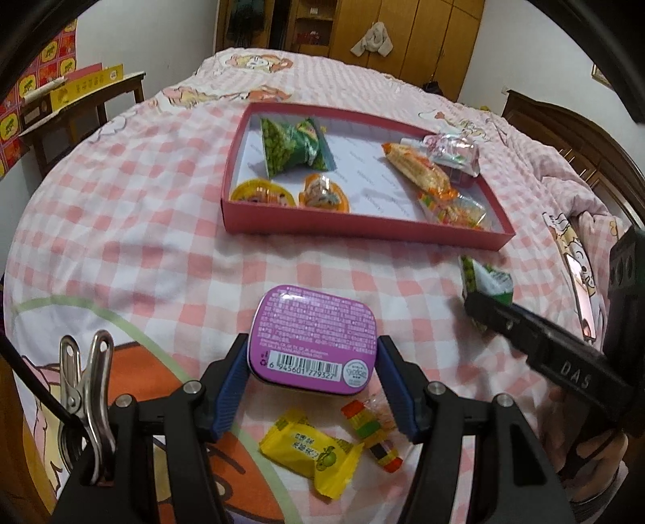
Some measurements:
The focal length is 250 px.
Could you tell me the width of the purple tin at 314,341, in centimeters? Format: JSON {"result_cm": 5.8}
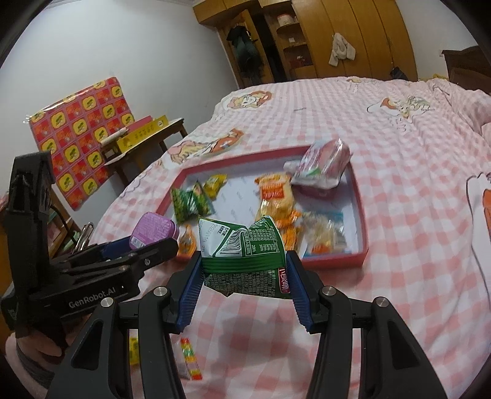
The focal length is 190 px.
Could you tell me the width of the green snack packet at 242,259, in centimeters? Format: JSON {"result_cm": 4.8}
